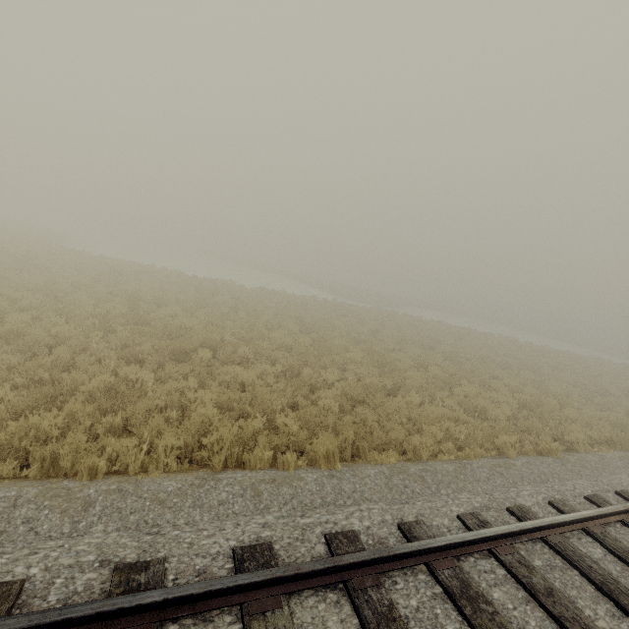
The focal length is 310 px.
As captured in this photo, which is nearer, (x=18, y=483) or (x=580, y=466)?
(x=18, y=483)

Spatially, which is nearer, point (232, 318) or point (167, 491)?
point (167, 491)

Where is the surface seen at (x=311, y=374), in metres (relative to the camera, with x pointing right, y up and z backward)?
(-0.11, -1.96, -10.20)

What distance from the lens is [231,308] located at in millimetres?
16734

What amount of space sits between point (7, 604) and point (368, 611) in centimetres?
300

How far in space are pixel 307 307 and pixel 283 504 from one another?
19.0 meters

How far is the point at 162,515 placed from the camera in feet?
12.3

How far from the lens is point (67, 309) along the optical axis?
10781 mm

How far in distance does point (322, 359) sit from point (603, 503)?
8.31 meters

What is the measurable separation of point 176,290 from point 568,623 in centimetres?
1923

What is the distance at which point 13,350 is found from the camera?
723 centimetres

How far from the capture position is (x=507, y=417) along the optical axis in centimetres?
1049

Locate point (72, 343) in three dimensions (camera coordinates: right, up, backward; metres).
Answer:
(-6.11, -0.73, -7.93)

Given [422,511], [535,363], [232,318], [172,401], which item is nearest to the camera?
[422,511]

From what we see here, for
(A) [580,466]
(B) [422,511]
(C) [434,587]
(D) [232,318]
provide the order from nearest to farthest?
(C) [434,587], (B) [422,511], (A) [580,466], (D) [232,318]

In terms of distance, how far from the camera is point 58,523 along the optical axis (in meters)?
3.37

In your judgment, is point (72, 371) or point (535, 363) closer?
point (72, 371)

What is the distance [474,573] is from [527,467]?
416 cm

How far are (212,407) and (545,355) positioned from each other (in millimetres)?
29843

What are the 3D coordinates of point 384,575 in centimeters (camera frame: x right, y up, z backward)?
(77, -287, -346)
